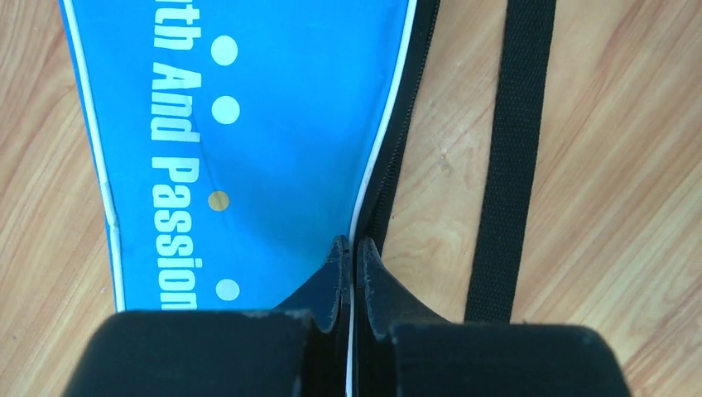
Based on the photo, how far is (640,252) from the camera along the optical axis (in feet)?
0.503

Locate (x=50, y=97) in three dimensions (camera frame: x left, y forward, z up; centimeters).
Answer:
(14.5, 16.7, 5.0)

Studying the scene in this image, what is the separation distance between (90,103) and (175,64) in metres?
0.040

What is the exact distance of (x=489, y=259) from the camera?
0.519 ft

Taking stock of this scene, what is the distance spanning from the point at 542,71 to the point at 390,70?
6.5 cm

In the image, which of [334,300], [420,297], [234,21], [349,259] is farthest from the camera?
[420,297]

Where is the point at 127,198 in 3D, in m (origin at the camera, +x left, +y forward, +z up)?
(0.099, 0.153, 0.001)

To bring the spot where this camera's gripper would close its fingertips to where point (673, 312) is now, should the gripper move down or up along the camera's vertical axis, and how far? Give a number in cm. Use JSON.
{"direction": "down", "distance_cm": 3.1}

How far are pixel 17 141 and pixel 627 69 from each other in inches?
10.90

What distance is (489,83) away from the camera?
0.150 m

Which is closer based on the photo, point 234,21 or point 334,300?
point 334,300

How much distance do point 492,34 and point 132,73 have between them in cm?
15.0

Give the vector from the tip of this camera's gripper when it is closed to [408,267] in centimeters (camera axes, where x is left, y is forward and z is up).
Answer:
(-2.4, 1.3, -1.2)

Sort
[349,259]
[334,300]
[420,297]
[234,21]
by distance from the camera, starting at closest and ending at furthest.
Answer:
[334,300], [349,259], [234,21], [420,297]

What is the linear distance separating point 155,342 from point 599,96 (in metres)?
0.175

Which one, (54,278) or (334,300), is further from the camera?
(54,278)

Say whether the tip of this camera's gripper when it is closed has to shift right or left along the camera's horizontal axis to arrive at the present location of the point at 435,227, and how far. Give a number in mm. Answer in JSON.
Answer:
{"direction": "right", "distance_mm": 36}

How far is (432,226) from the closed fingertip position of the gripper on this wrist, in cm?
3.7

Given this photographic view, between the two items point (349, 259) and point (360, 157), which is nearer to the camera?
point (349, 259)

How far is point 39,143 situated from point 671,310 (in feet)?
0.986

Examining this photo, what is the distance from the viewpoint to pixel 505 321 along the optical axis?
0.526 ft

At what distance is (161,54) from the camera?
145 millimetres

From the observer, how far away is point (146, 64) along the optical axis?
0.146m

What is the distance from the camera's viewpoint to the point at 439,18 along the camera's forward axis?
149 mm

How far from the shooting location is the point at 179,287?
15.7 cm

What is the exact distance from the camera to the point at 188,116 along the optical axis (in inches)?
5.82

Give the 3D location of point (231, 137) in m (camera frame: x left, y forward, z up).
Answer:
(0.053, 0.148, 0.027)
